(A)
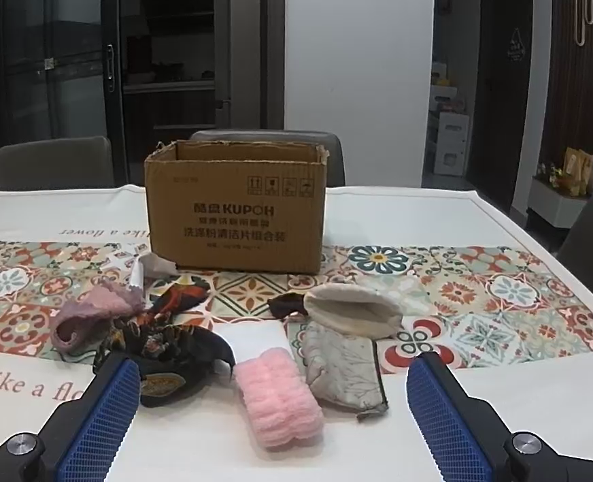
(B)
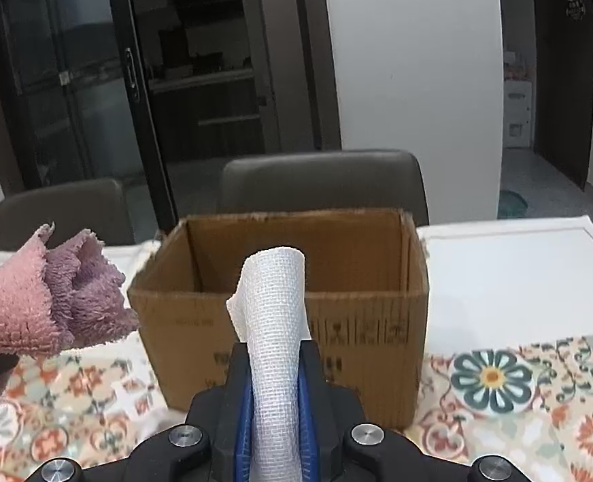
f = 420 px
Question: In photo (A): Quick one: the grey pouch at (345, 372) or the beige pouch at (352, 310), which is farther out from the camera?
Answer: The beige pouch

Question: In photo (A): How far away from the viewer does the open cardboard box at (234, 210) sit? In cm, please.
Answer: 53.0 cm

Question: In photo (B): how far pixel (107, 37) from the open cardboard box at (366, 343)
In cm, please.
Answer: 163.0 cm

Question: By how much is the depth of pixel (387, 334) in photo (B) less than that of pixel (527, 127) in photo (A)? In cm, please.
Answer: 232.5 cm

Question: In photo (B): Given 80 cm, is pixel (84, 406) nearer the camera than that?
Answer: Yes

